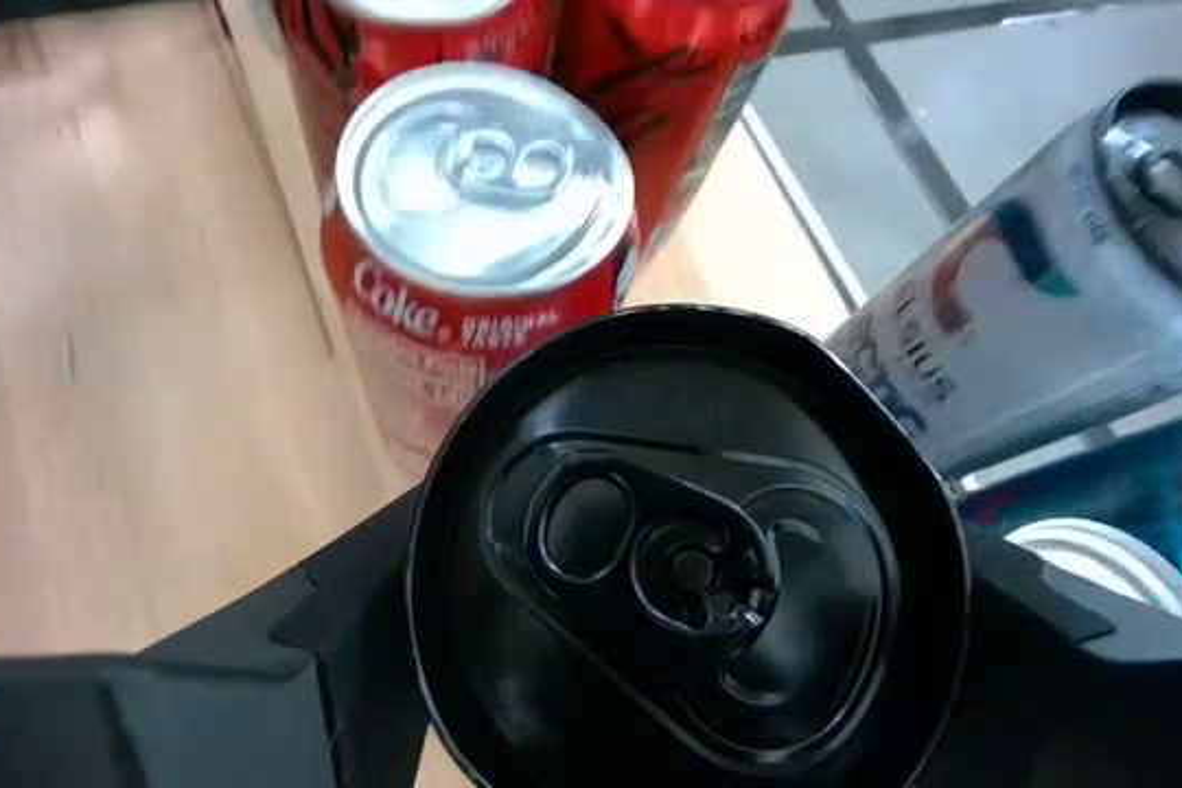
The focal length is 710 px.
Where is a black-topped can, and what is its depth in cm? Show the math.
Position in the image: (690, 583)
Edge pixels: (412, 546), (962, 546)
Size in the image = 962 − 412 = 550 px
True size ≈ 5.9 cm
Distance = focal length × true size / size in the image = 710 × 5.9 / 550 = 7.6 cm
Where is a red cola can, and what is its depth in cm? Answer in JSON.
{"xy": [659, 62], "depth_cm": 18.0}
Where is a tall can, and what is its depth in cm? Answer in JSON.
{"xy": [1104, 294], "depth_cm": 12.4}
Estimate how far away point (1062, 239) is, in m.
0.128
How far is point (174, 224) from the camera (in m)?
0.298
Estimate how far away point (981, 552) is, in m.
0.077
